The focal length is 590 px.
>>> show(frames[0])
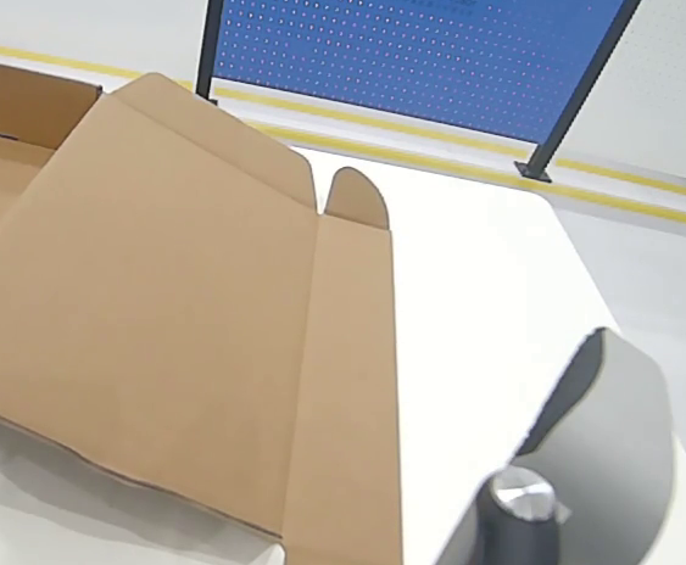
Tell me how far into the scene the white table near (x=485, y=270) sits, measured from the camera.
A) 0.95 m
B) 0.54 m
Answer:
B
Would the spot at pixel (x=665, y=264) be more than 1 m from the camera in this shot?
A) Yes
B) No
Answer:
A
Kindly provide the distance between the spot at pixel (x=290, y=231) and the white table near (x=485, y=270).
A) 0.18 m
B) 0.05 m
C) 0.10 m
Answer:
A
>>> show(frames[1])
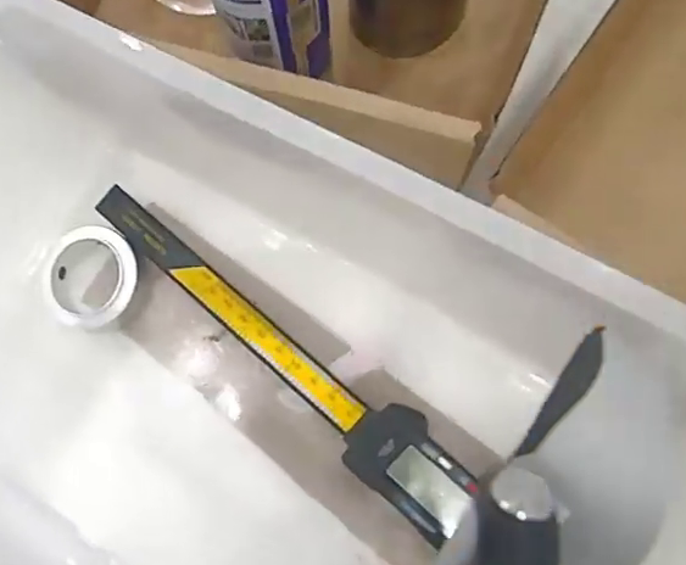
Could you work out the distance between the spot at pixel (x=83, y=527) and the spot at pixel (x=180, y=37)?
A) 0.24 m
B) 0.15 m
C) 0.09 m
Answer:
A
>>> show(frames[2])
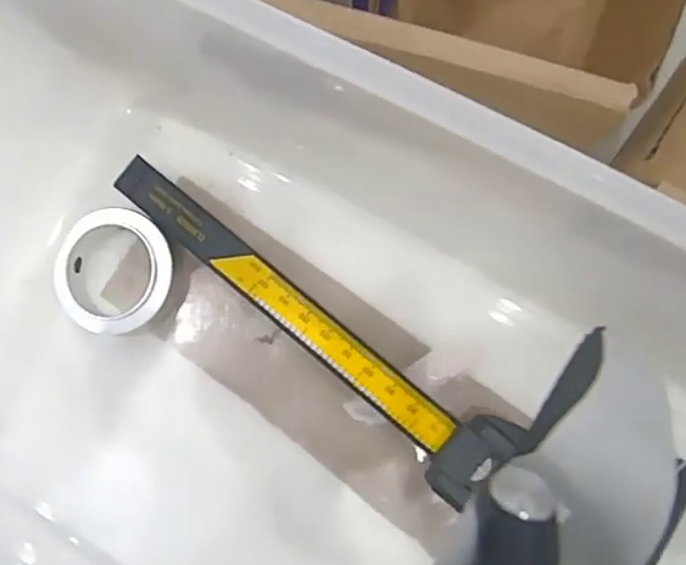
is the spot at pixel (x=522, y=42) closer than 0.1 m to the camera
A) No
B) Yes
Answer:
A
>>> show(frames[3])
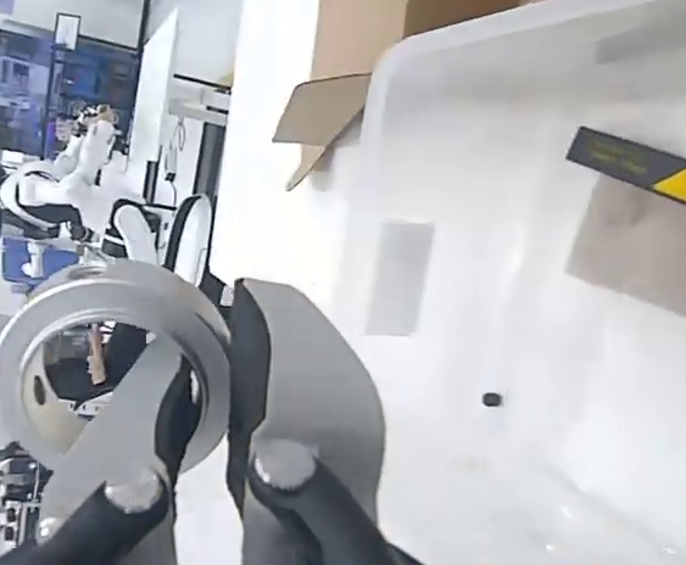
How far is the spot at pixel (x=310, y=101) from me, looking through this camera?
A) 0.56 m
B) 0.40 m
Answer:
B
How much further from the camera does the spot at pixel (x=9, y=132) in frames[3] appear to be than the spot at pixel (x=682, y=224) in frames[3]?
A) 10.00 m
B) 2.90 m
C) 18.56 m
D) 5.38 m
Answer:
D
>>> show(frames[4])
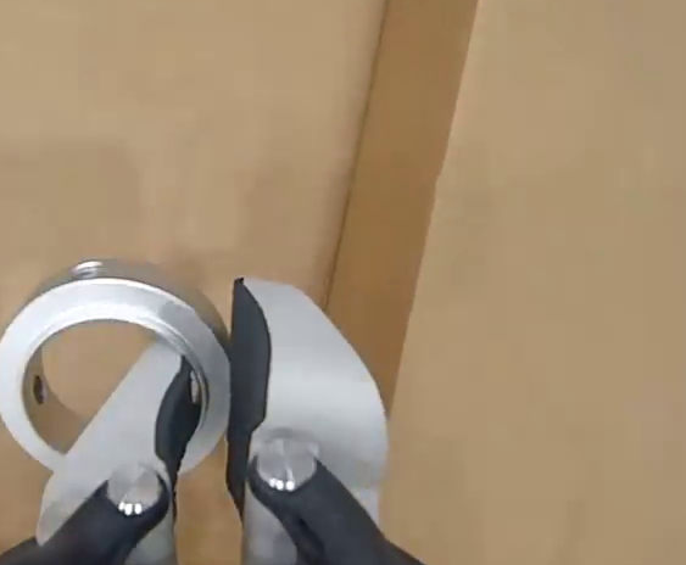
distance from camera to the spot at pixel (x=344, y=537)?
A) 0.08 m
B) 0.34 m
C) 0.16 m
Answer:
A
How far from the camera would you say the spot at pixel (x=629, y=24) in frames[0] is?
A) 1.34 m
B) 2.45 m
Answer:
B
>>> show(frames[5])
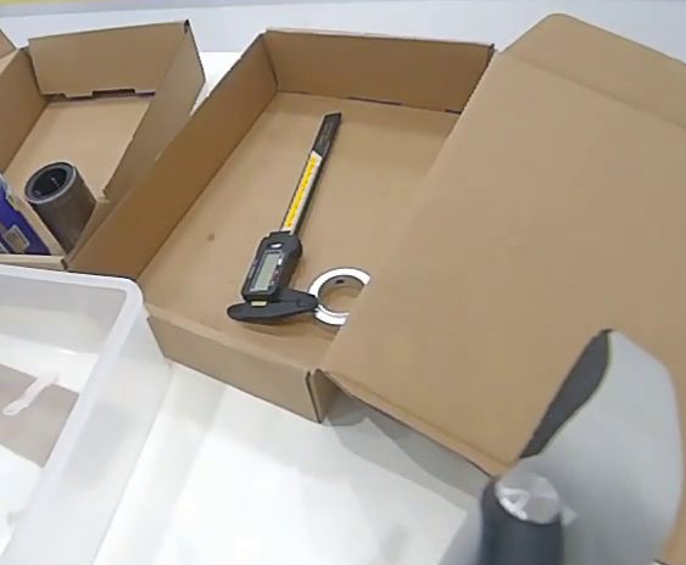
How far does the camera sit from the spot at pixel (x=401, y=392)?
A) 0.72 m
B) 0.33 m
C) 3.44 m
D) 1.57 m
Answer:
B
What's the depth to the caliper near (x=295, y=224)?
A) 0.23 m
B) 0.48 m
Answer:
B
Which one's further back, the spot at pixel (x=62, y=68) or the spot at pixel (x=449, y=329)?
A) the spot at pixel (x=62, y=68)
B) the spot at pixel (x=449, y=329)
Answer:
A
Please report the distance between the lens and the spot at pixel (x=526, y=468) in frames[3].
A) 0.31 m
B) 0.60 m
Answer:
A
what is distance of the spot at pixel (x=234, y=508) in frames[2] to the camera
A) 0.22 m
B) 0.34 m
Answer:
A
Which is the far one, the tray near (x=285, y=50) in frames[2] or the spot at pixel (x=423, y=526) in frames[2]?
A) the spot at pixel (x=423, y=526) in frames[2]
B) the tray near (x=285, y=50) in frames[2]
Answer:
A
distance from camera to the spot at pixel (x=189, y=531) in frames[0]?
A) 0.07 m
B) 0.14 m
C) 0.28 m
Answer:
C
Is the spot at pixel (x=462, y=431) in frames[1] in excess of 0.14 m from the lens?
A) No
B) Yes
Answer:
B
